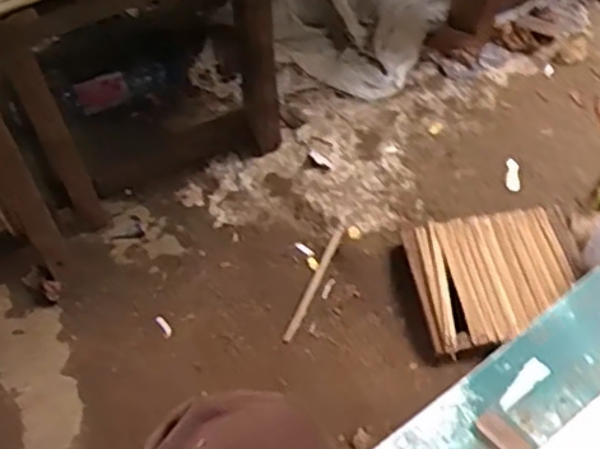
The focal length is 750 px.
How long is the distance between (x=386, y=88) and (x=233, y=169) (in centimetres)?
32.9

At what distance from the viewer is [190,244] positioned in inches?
45.85

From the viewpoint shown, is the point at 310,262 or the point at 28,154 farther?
the point at 28,154

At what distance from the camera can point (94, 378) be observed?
102.9cm

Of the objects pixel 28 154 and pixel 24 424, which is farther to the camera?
pixel 28 154

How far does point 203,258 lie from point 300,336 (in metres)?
0.196

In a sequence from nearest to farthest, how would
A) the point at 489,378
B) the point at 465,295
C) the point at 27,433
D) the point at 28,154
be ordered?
the point at 489,378 → the point at 27,433 → the point at 465,295 → the point at 28,154

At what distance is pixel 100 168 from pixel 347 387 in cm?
51.9

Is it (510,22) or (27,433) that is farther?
(510,22)

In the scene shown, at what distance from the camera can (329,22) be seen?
4.656 feet

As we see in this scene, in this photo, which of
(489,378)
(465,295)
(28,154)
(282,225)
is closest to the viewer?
(489,378)

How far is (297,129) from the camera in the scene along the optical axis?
1.306m

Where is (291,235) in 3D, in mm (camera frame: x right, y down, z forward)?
(-15, 18, 1193)

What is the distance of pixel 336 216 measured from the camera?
1.196 m

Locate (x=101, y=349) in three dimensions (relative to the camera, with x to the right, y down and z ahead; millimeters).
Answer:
(-284, 178, 1054)

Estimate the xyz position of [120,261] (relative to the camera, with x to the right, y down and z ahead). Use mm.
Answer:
(-277, 57, 1137)

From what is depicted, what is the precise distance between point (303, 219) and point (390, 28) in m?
0.444

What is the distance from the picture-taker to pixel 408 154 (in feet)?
4.159

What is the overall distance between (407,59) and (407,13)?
98mm

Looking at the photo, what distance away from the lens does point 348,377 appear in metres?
1.047

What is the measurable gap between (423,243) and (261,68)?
0.360m

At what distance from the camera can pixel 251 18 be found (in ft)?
3.417

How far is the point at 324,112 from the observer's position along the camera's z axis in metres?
1.341
